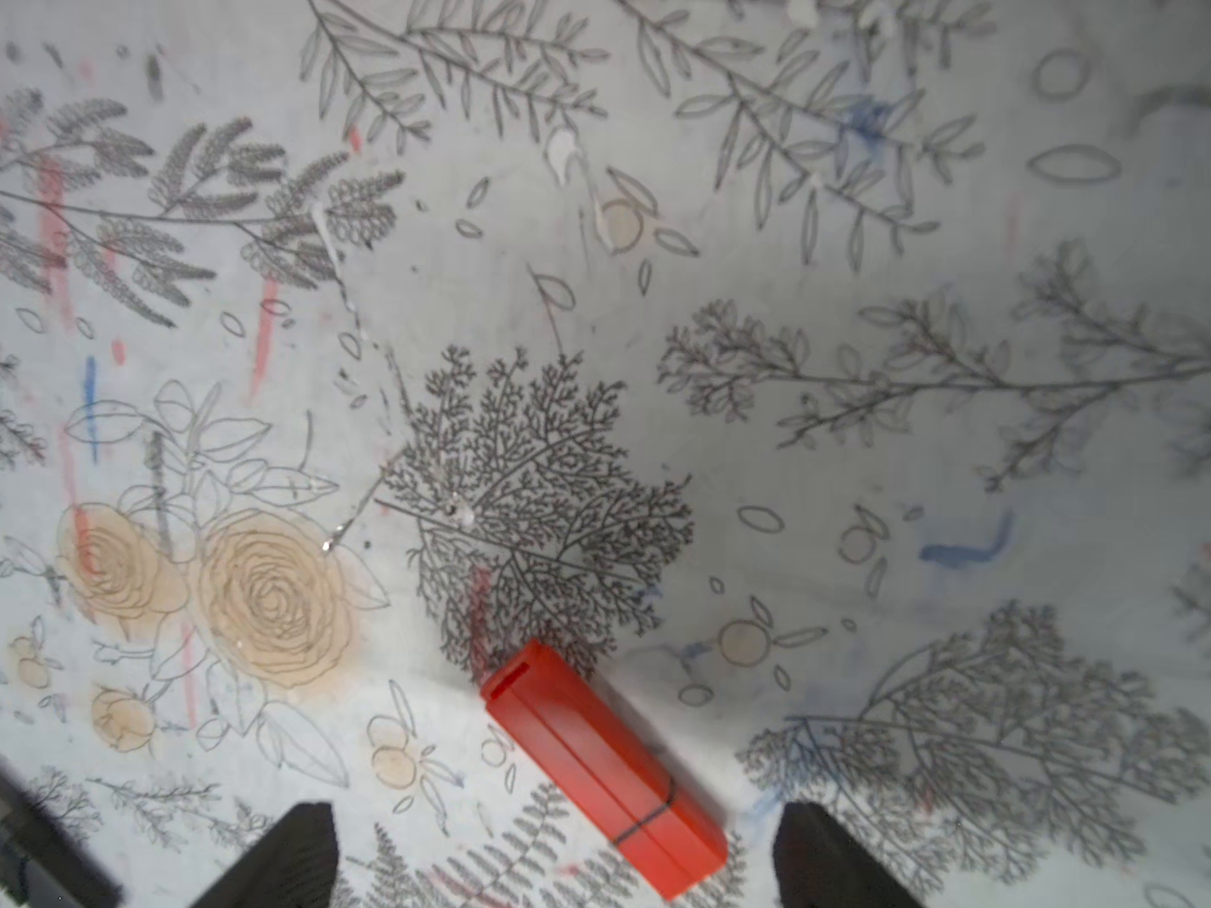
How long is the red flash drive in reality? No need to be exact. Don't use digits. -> Six centimetres
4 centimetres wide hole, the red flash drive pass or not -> Yep
